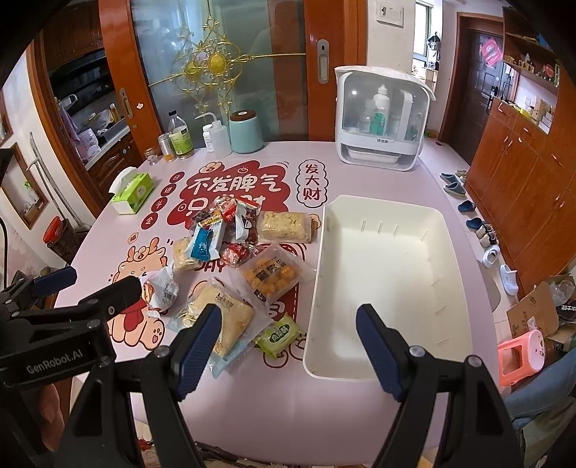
Question: depth of pixel (226,394)
[A] 0.277 m
[B] 0.068 m
[C] 0.137 m
Answer: A

Question: Quick check: how far is the empty white bin seen at (389,284) from pixel (316,412)?
[A] 0.255 m
[B] 0.358 m
Answer: A

Question: Where along the depth axis is the empty white bin seen at (389,284), counting from the camera?
[A] 0.806 m
[B] 0.374 m
Answer: B

